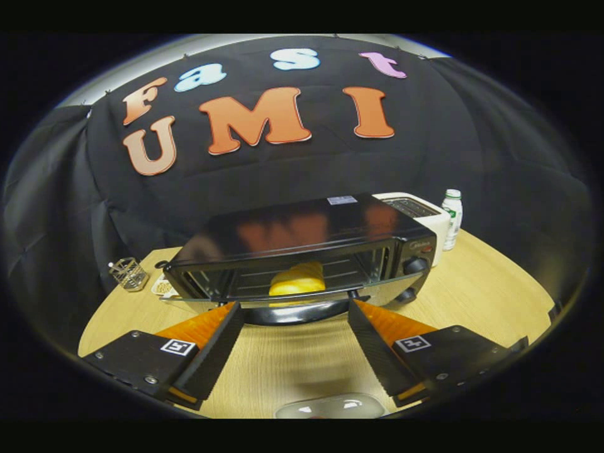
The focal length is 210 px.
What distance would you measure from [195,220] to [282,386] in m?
0.866

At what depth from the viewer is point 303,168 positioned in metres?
0.782

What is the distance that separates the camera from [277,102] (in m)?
0.625

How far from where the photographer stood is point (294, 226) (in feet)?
1.004

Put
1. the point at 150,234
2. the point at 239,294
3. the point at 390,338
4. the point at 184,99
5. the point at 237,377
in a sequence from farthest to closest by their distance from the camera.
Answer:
1. the point at 150,234
2. the point at 184,99
3. the point at 239,294
4. the point at 237,377
5. the point at 390,338

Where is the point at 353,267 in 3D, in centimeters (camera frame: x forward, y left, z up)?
(35.7, -9.3, -8.4)

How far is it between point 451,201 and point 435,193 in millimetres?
469

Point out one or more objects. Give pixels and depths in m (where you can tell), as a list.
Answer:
- black toaster oven (302, 241): 0.249 m
- white toaster (421, 210): 0.421 m
- small wire basket (129, 275)
- green label (451, 218)
- round wooden table (290, 365): 0.233 m

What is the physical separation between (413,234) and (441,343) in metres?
0.188

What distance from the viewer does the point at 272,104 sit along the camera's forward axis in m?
0.628

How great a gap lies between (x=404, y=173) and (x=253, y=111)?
0.683 metres

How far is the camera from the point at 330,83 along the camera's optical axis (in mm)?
592

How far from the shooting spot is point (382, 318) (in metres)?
0.109

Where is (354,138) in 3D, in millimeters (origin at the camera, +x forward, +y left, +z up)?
(720, -207, 395)

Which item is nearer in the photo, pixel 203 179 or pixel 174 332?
pixel 174 332

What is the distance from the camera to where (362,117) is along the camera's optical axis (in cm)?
67.1

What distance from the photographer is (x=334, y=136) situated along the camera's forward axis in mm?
716

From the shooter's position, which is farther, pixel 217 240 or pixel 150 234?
pixel 150 234
